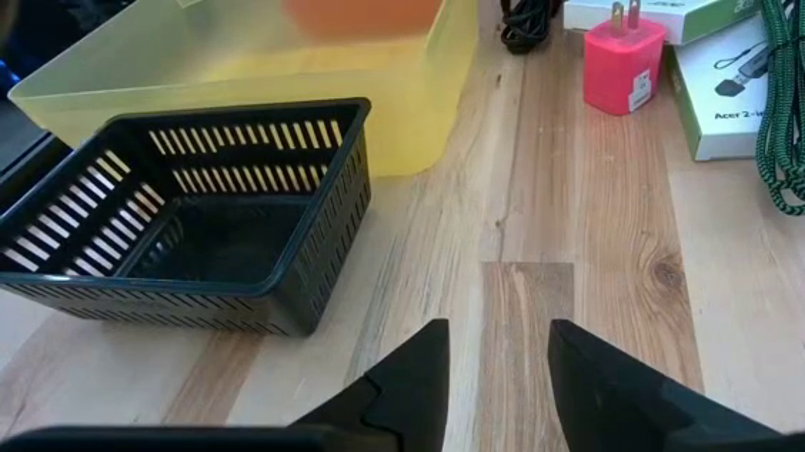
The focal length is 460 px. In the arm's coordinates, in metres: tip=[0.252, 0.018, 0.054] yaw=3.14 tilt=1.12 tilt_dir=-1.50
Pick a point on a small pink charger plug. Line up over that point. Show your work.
Small pink charger plug: pixel (623, 43)
Going straight down, the gripper lands at: (519, 446)
Gap right in the picture ≈ 0.073 m
Gap up in the picture ≈ 0.181 m
Picture right, in the arm's axes = (cos(yaw), sin(yaw)) = (cos(3.14), sin(3.14)) = (-1.000, 0.002)
Picture up, in the arm's axes = (-sin(yaw), cos(yaw)) = (-0.002, -1.000)
Move = gap right * picture right + gap up * picture up = 0.073 * (-1.000, 0.002) + 0.181 * (-0.002, -1.000) = (-0.073, -0.181) m
Goal = tip + move = (0.252, 0.018) + (-0.073, -0.181) = (0.179, -0.163) m
Distance to move = sqrt((-0.073)^2 + (-0.181)^2) = 0.195 m
Lined up before the move (within 0.02 m)? 0.195 >= 0.02, so no
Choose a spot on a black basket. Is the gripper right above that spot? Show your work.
Black basket: pixel (186, 228)
Going straight down, the gripper lands at: (519, 446)
Gap right in the picture ≈ -0.174 m
Gap up in the picture ≈ 0.130 m
Picture right, in the arm's axes = (cos(yaw), sin(yaw)) = (cos(3.14), sin(3.14)) = (-1.000, 0.002)
Picture up, in the arm's axes = (-sin(yaw), cos(yaw)) = (-0.002, -1.000)
Move = gap right * picture right + gap up * picture up = -0.174 * (-1.000, 0.002) + 0.130 * (-0.002, -1.000) = (0.174, -0.130) m
Goal = tip + move = (0.252, 0.018) + (0.174, -0.130) = (0.426, -0.112) m
Distance to move = sqrt(0.174^2 + (-0.130)^2) = 0.217 m
Lined up (within 0.02 m)? 0.217 >= 0.02, so no
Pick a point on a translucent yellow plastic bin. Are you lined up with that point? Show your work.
Translucent yellow plastic bin: pixel (179, 56)
Going straight down, the gripper lands at: (519, 446)
Gap right in the picture ≈ -0.242 m
Gap up in the picture ≈ 0.314 m
Picture right, in the arm's axes = (cos(yaw), sin(yaw)) = (cos(3.14), sin(3.14)) = (-1.000, 0.002)
Picture up, in the arm's axes = (-sin(yaw), cos(yaw)) = (-0.002, -1.000)
Move = gap right * picture right + gap up * picture up = -0.242 * (-1.000, 0.002) + 0.314 * (-0.002, -1.000) = (0.241, -0.314) m
Goal = tip + move = (0.252, 0.018) + (0.241, -0.314) = (0.493, -0.296) m
Distance to move = sqrt(0.241^2 + (-0.314)^2) = 0.396 m
Lined up (within 0.02 m)? 0.396 >= 0.02, so no
